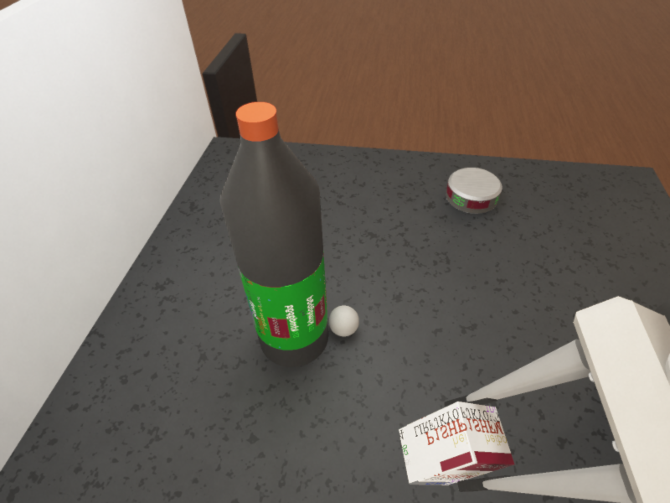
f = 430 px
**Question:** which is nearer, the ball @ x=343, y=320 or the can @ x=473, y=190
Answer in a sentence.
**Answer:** The ball is the nearer one.

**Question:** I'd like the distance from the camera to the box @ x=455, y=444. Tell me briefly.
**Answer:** Looks like 288 millimetres.

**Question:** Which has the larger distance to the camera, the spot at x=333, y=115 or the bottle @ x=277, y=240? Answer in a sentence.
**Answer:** The more distant is the spot at x=333, y=115.

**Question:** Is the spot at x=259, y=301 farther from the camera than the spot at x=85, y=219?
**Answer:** Nope.

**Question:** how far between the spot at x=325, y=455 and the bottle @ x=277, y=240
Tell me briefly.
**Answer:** ~242 millimetres

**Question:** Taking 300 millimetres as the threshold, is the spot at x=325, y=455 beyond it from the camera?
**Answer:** Yep.

